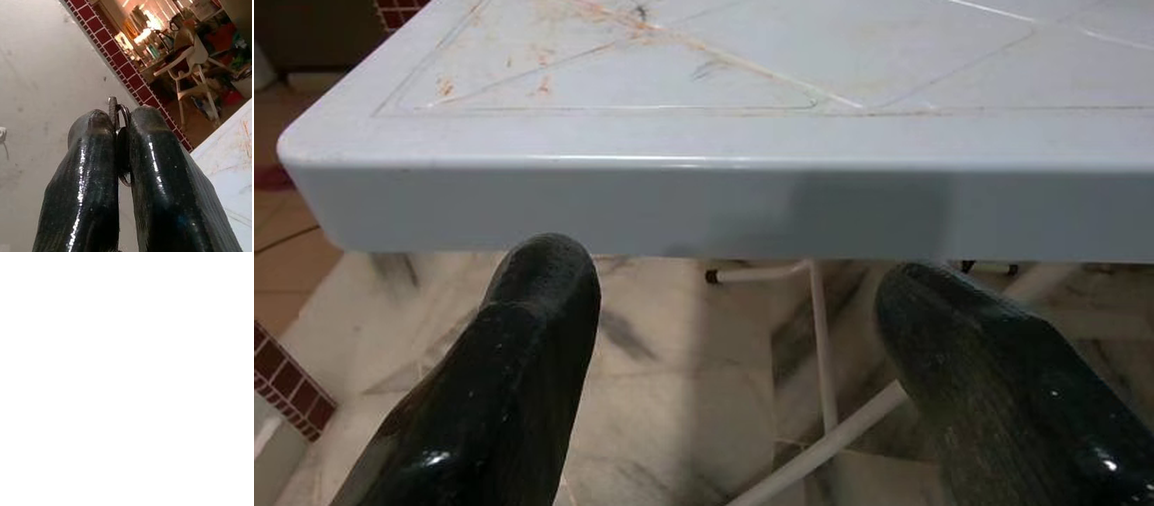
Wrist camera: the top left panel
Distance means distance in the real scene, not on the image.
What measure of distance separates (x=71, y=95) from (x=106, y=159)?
87.7 centimetres

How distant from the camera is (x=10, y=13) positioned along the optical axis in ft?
2.849

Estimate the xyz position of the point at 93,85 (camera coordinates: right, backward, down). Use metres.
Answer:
(-0.111, -0.937, -0.139)

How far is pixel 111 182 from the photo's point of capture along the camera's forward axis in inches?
2.56

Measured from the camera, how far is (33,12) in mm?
886

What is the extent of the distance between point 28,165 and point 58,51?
0.387m

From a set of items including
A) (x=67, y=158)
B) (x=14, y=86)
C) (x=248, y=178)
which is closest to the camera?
(x=67, y=158)

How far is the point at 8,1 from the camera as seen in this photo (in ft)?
2.844

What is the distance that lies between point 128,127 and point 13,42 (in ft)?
2.976

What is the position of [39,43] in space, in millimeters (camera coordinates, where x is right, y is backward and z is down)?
(-287, -893, -275)

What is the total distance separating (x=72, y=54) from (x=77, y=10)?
150mm

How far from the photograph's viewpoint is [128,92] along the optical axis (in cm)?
94.9

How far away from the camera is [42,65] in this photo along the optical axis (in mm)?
895

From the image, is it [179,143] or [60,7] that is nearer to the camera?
[179,143]

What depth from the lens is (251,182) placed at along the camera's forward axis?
296 millimetres

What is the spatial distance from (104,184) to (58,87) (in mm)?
887

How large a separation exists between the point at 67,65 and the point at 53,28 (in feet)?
0.436

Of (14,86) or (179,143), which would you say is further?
(14,86)

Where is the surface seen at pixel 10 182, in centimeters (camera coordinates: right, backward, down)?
(-37.1, -87.8, 17.9)

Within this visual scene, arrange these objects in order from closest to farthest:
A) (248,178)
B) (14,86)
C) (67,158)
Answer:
(67,158)
(248,178)
(14,86)

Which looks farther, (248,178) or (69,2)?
(69,2)

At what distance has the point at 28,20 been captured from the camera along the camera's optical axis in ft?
2.894

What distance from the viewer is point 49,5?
898 millimetres
